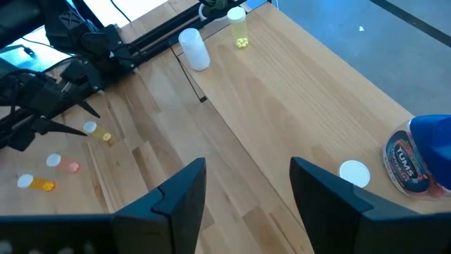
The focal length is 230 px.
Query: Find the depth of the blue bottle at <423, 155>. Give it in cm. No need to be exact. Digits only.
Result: 20
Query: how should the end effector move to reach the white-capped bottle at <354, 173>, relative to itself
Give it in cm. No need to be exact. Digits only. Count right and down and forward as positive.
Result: +10, +6, +9
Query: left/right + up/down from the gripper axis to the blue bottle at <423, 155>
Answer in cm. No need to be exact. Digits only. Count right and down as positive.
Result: +16, +4
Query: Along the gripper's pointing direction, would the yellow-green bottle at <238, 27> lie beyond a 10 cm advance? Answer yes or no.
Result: Yes
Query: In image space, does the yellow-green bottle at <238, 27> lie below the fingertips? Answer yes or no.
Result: No
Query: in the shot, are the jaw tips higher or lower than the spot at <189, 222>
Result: Higher
